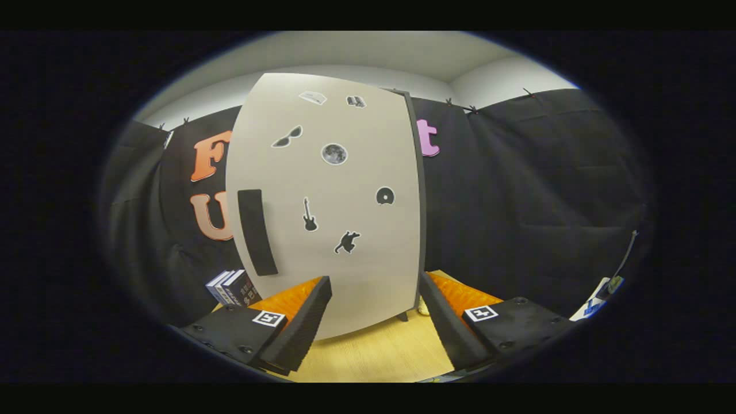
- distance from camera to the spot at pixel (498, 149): 92 cm
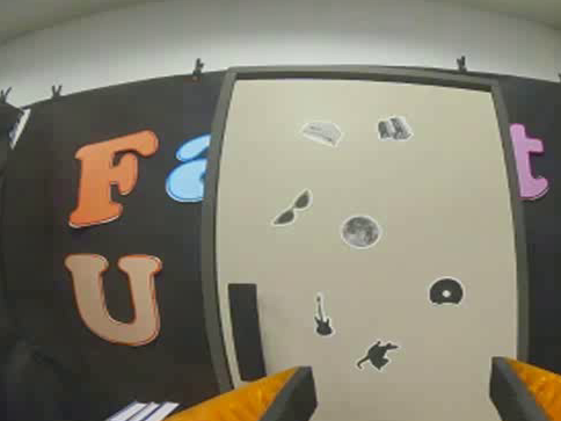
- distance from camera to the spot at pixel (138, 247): 105 cm
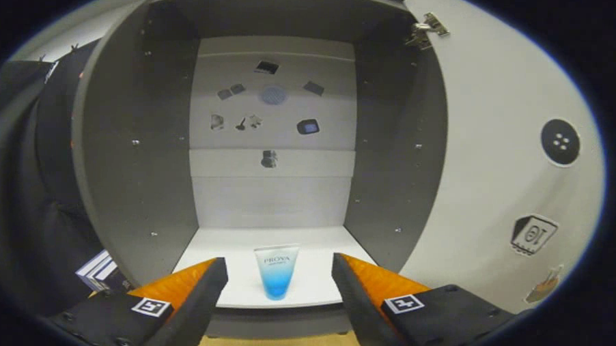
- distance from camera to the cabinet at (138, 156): 24 cm
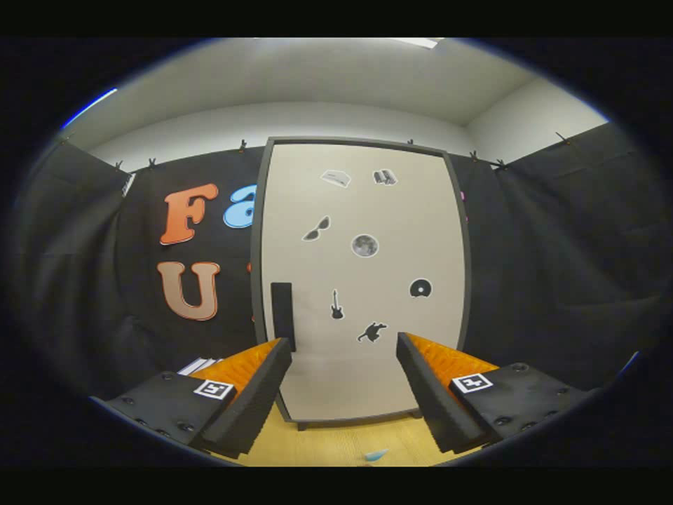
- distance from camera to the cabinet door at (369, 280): 40 cm
